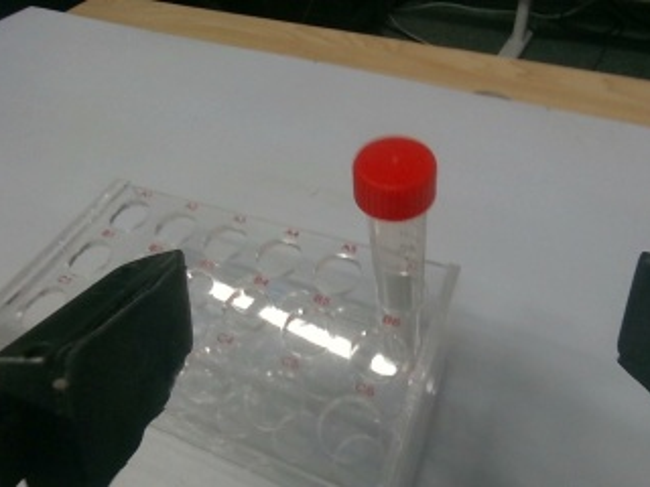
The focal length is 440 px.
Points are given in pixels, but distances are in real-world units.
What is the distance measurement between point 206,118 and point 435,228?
0.209 m

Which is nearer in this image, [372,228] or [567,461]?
[372,228]

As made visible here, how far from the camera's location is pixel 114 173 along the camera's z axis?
1.074 feet

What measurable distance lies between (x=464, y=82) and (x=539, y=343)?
26.2 cm

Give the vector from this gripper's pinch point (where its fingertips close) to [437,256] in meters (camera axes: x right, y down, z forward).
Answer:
(0.045, 0.001, 0.130)

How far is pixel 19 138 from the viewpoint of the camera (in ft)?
1.220

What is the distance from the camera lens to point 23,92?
421 mm

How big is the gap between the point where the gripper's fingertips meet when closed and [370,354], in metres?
0.038

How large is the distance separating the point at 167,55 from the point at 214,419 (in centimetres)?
40.0

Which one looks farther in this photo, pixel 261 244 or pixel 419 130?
pixel 419 130

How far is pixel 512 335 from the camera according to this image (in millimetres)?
206

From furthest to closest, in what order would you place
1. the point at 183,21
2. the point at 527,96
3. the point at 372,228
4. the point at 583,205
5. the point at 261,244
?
the point at 183,21
the point at 527,96
the point at 583,205
the point at 261,244
the point at 372,228

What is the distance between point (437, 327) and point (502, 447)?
78mm

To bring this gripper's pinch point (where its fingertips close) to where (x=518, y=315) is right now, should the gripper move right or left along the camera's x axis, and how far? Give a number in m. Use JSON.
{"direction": "right", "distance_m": 0.079}

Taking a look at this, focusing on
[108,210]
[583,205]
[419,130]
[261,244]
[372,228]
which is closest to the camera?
[372,228]

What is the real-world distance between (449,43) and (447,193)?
1543mm

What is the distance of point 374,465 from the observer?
11.7cm

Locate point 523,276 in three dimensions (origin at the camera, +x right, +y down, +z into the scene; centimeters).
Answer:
(10.5, 1.8, 22.6)

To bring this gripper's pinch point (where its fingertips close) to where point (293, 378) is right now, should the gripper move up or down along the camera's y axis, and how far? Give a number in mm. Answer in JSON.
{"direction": "down", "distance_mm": 35}

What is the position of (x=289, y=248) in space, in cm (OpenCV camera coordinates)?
(-1.3, 0.2, 17.0)

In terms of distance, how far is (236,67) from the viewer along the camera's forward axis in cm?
40.4

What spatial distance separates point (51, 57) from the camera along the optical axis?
46.2 cm

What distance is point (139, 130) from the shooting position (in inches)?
14.12

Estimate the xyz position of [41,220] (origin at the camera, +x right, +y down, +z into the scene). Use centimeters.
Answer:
(-18.6, -1.5, 30.4)

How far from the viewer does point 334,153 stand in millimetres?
311

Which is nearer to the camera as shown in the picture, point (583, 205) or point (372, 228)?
point (372, 228)

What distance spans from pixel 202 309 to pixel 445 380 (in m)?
0.113
